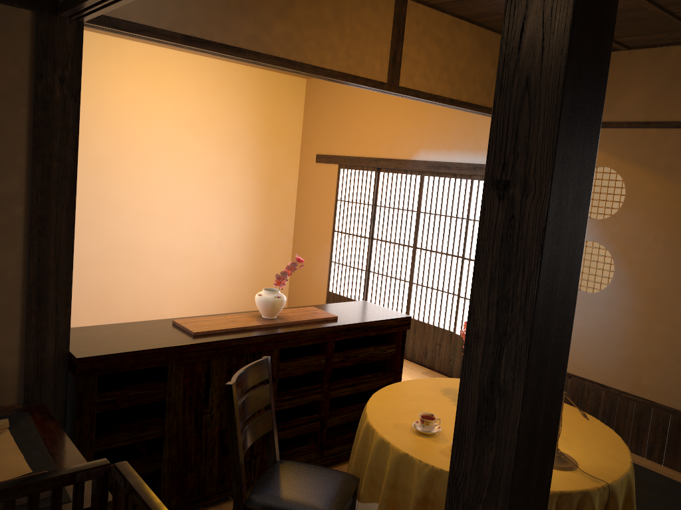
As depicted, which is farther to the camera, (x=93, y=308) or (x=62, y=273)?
(x=93, y=308)

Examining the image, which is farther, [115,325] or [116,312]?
[116,312]

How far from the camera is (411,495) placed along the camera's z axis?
102 inches

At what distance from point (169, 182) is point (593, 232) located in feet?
14.5

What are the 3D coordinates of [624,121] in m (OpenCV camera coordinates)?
(2.17, -0.89, 4.52)

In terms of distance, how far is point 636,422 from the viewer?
445cm

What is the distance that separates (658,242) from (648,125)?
873 mm

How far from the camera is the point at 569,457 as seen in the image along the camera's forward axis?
270 cm

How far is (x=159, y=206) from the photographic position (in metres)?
6.58

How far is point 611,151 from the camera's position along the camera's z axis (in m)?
4.60

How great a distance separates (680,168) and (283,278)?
2.95 metres

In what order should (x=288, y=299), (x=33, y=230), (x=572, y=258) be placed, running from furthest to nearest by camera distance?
(x=288, y=299)
(x=33, y=230)
(x=572, y=258)

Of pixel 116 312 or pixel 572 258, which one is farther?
pixel 116 312

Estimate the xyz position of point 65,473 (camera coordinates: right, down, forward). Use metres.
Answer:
(-0.82, 0.70, 1.75)

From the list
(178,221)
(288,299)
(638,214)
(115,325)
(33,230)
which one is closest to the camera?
(33,230)

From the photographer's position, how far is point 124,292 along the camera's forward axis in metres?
6.46

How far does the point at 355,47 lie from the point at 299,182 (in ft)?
14.0

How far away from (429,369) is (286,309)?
2.68 m

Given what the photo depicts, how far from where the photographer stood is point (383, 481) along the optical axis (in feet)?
8.97

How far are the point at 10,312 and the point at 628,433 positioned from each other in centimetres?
427

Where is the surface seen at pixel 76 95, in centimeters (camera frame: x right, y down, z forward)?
(-115, -62, 257)

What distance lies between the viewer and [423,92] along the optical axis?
13.0 ft

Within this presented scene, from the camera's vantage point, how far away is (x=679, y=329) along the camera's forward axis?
13.9 ft
